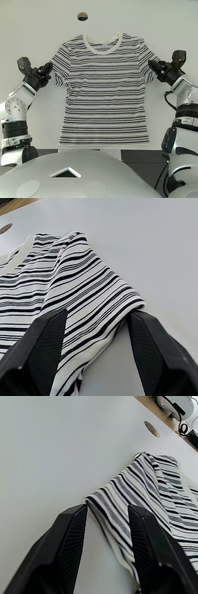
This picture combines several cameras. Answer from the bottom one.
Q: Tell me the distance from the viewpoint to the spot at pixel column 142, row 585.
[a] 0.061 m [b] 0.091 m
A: a
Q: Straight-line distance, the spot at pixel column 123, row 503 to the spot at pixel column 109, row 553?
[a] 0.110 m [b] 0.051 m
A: b
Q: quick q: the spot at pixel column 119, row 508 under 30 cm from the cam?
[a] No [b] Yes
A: b
